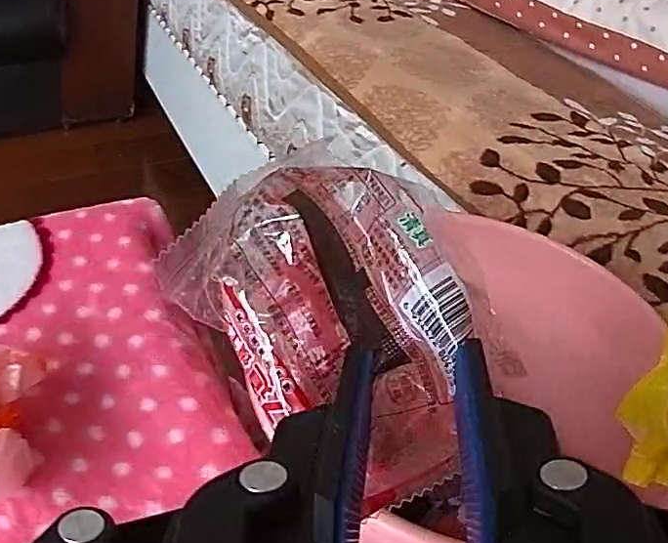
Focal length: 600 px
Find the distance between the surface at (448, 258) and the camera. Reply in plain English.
Its depth is about 13.1 cm.

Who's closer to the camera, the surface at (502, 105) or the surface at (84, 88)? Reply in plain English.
It's the surface at (502, 105).

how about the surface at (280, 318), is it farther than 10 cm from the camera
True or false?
true

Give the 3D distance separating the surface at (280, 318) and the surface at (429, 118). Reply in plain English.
My estimate is 42.7 cm.

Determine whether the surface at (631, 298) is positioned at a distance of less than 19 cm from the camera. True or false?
false

